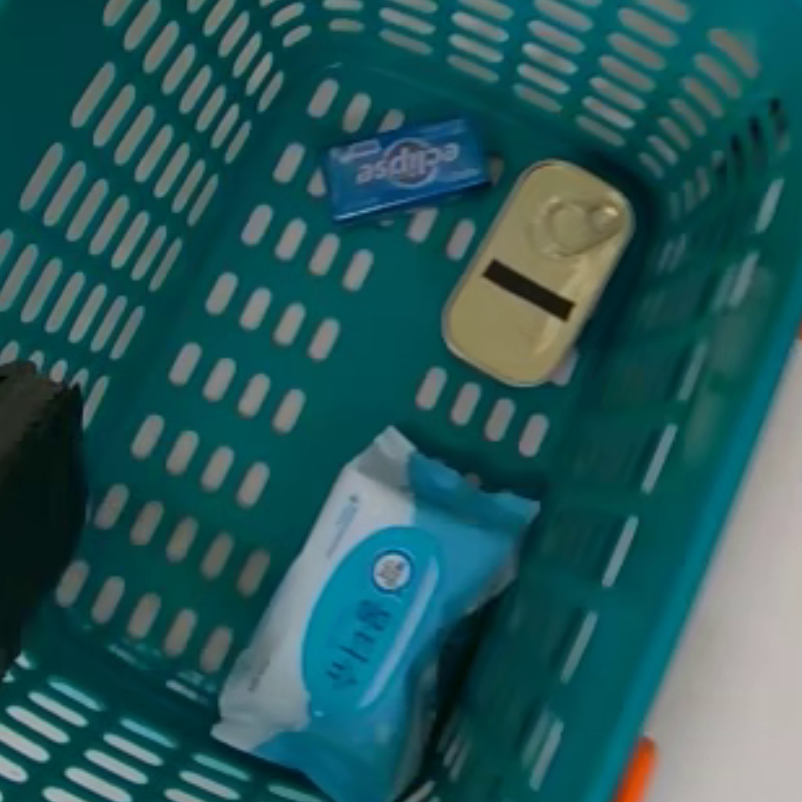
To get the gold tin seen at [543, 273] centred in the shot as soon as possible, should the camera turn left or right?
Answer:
right
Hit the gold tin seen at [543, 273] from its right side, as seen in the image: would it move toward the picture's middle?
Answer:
yes
